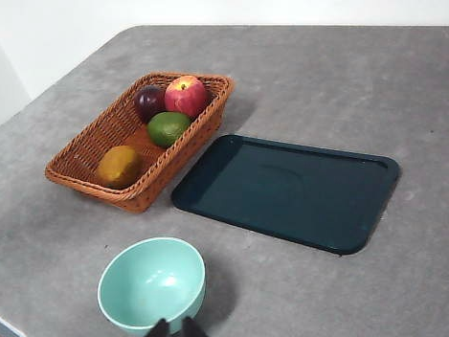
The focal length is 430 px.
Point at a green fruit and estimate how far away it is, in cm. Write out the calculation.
Position in the image: (167, 126)
Edges: (153, 141), (178, 113)
Size in the image = √((178 - 153)² + (141 - 113)²) = 38 px
Physical size ≈ 5.7 cm
Depth = focal length · physical size / size in the image = 430 · 5.7 / 38 = 64.5 cm
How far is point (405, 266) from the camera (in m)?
0.45
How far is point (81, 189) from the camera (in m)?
0.60
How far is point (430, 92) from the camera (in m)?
0.62
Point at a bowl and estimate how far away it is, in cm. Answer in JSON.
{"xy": [153, 281], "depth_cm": 49.7}
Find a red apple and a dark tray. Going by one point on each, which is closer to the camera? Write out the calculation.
Red apple: pixel (186, 93), depth ≈ 66.7 cm
Dark tray: pixel (313, 196), depth ≈ 54.3 cm
Compare the depths: 54.3 < 66.7
Closer: dark tray
